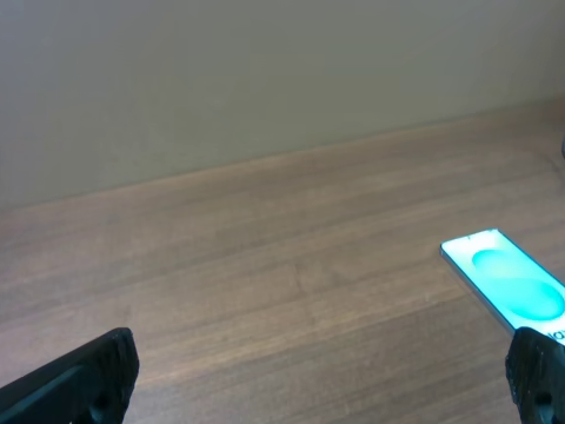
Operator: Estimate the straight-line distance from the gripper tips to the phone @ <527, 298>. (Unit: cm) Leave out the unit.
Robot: 28.5
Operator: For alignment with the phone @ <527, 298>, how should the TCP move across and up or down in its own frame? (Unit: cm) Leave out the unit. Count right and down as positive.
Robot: 17.1, 13.3
